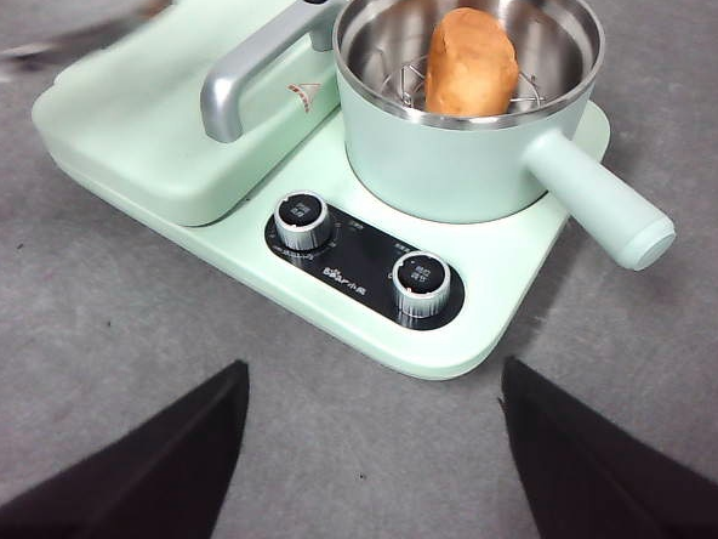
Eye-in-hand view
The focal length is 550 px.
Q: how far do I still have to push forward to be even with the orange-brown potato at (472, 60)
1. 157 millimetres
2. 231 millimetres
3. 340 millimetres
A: 2
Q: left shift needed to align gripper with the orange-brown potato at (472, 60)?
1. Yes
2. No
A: 2
